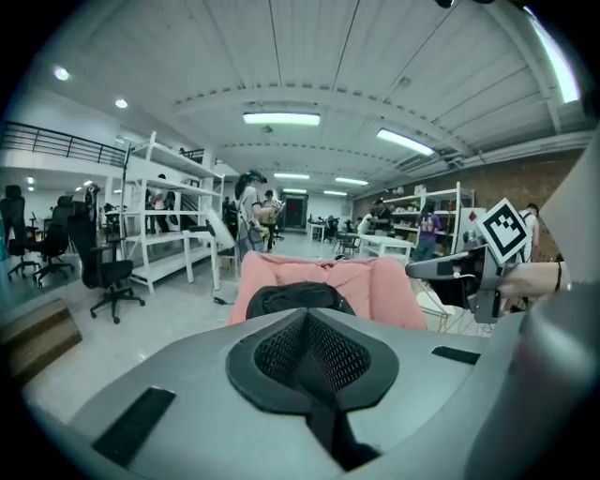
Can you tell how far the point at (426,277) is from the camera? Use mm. around 170 millimetres
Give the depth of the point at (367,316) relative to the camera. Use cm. around 48.5 centimetres
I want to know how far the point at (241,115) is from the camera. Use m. around 2.090 metres
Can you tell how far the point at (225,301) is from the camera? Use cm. around 156.0 centimetres
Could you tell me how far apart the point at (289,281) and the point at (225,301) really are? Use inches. around 60.7 inches
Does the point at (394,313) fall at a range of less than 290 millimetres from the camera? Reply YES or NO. NO
